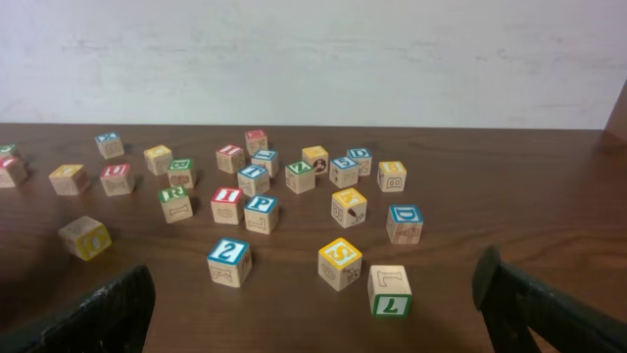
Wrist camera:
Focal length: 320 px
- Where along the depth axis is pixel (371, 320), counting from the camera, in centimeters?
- 26.4 cm.
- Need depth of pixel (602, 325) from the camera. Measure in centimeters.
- About 5.9 cm from the camera.
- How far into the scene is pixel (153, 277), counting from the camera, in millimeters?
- Looks like 303 mm.
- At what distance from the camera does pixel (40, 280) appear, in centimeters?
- Somewhere near 30.2 cm.
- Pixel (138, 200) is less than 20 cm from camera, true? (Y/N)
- N
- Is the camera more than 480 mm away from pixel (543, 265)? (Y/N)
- N
